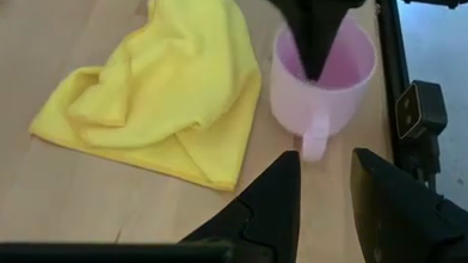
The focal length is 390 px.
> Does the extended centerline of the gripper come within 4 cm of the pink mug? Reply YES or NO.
NO
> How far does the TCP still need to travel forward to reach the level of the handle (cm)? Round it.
22 cm
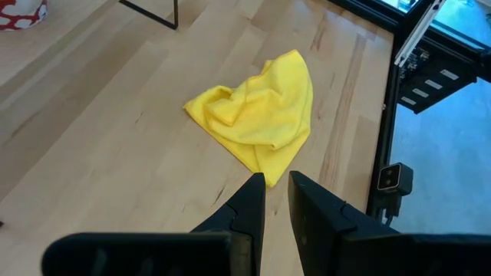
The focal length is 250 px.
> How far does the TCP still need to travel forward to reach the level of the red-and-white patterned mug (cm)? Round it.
17 cm
